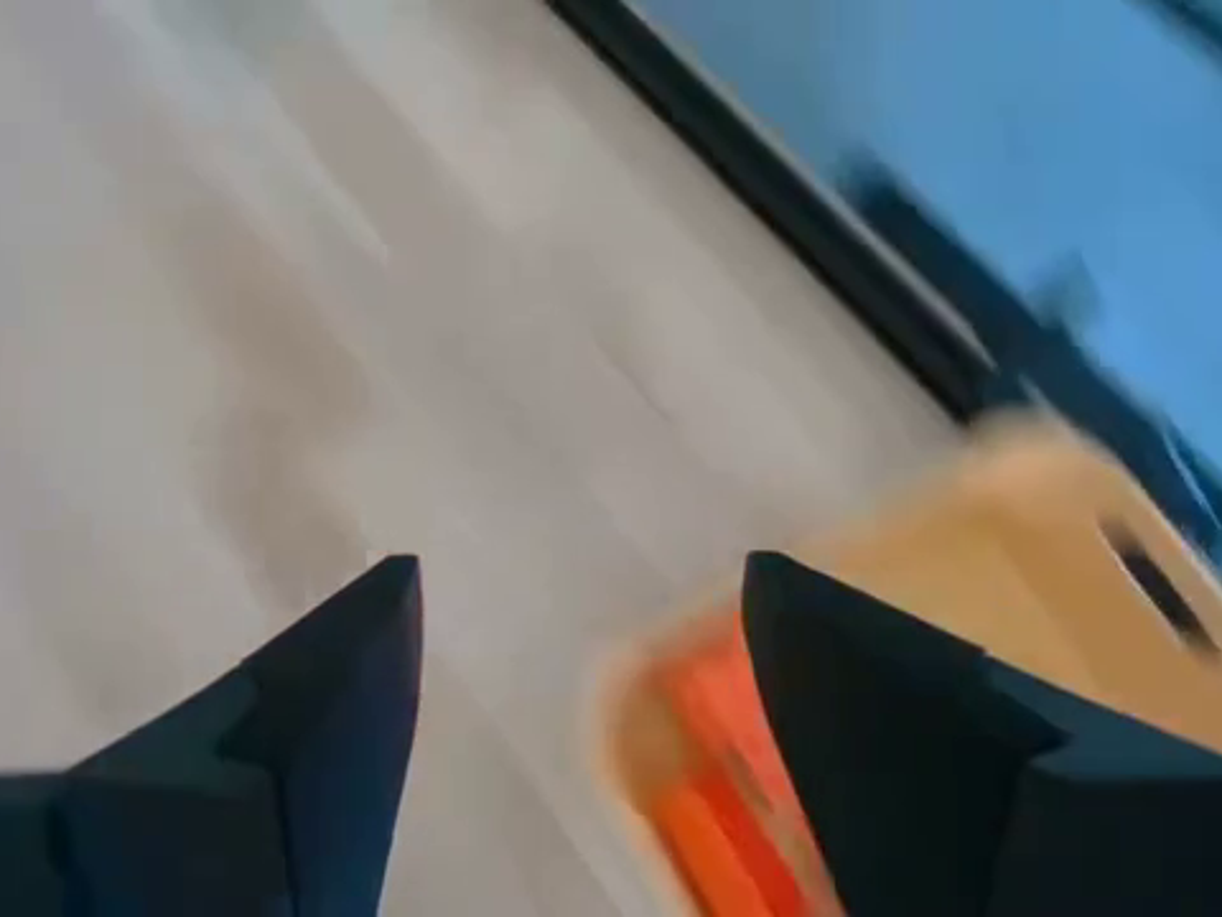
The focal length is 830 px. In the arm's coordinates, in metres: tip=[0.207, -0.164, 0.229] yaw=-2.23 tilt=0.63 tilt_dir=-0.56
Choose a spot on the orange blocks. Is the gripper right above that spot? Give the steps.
Orange blocks: pixel (714, 803)
Where the gripper would land: (572, 658)
Offset right in the image ≈ 0.051 m
Offset up in the image ≈ -0.053 m
Image right, in the arm's axes = (cos(yaw), sin(yaw)) = (cos(-2.23), sin(-2.23)) = (-0.612, -0.790)
Image up, in the arm's axes = (-sin(yaw), cos(yaw)) = (0.790, -0.612)
Move = offset right × image right + offset up × image up = 0.051 × (-0.612, -0.790) + (-0.053) × (0.790, -0.612) = (-0.073, -0.008) m
Target = tip + move = (0.207, -0.164) + (-0.073, -0.008) = (0.134, -0.172) m
Length of the move = √((-0.073)² + (-0.008)²) = 0.073 m
Lined up (within 0.02 m)? 0.073 ≥ 0.02, so no
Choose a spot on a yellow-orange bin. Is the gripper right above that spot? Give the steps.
Yellow-orange bin: pixel (1019, 587)
Where the gripper would land: (572, 658)
Offset right in the image ≈ 0.186 m
Offset up in the image ≈ 0.028 m
Image right, in the arm's axes = (cos(yaw), sin(yaw)) = (cos(-2.23), sin(-2.23)) = (-0.612, -0.790)
Image up, in the arm's axes = (-sin(yaw), cos(yaw)) = (0.790, -0.612)
Move = offset right × image right + offset up × image up = 0.186 × (-0.612, -0.790) + 0.028 × (0.790, -0.612) = (-0.092, -0.164) m
Target = tip + move = (0.207, -0.164) + (-0.092, -0.164) = (0.115, -0.328) m
Length of the move = √((-0.092)² + (-0.164)²) = 0.188 m
Lined up (within 0.02 m)? 0.188 ≥ 0.02, so no
